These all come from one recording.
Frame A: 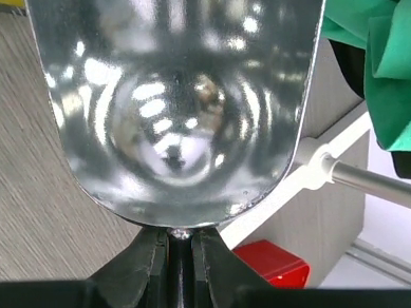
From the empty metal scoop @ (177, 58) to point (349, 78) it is 294mm.
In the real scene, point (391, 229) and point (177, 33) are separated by 735mm, point to point.
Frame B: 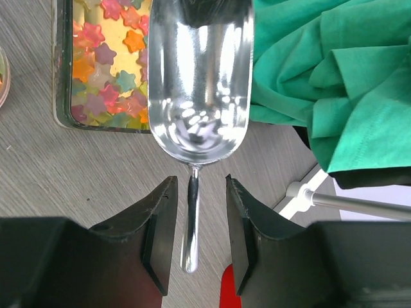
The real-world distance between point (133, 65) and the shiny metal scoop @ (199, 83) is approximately 153mm.
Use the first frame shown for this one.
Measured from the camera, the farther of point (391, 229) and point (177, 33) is point (391, 229).
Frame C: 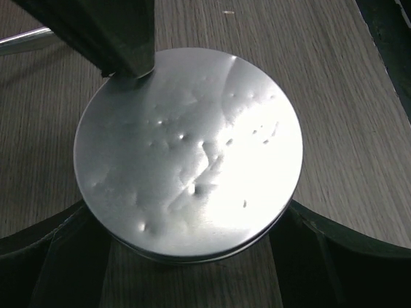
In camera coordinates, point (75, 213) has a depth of 104mm.
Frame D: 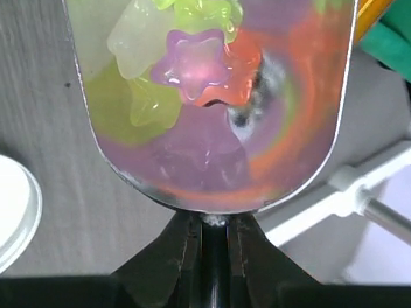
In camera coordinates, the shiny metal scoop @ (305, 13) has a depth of 84mm.
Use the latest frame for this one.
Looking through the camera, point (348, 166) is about 532mm away.
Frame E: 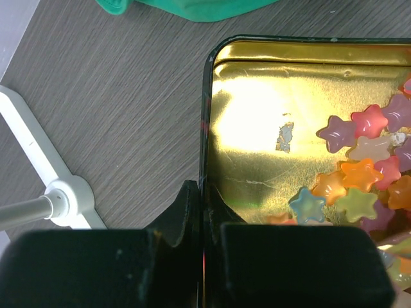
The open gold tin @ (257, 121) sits 158mm from the camera.
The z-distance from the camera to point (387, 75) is 145mm.
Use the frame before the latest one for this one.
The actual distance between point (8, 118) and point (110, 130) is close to 128mm.
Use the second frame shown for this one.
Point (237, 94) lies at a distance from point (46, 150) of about 182mm.
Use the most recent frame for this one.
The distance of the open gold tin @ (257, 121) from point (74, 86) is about 243mm.
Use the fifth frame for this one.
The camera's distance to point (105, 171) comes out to 295mm.
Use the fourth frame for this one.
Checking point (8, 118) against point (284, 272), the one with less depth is point (284, 272).
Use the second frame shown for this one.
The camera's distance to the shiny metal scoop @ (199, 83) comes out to 140mm.
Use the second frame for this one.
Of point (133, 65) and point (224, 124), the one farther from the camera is point (133, 65).
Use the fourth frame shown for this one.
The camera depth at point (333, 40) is 88mm.
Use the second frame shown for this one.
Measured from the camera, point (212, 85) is 139mm away.
